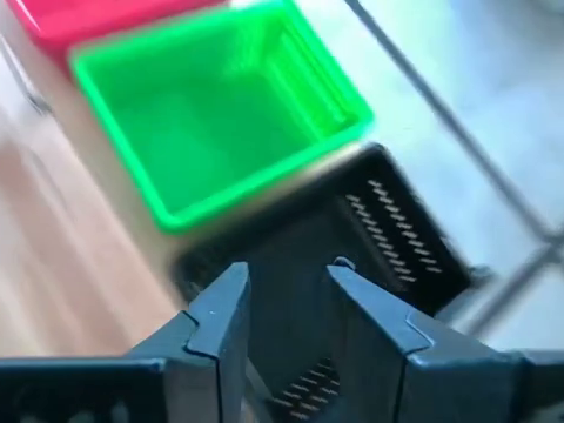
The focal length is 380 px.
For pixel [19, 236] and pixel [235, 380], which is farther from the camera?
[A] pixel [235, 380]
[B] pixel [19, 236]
[B] pixel [19, 236]
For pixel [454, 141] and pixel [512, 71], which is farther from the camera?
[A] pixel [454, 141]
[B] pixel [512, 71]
[B] pixel [512, 71]
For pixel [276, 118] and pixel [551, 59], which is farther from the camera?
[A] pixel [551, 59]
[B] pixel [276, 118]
[A] pixel [551, 59]
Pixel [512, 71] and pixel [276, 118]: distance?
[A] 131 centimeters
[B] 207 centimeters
[B] 207 centimeters
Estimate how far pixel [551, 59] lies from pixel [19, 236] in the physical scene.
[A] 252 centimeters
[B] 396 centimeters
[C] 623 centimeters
[A] 252 centimeters
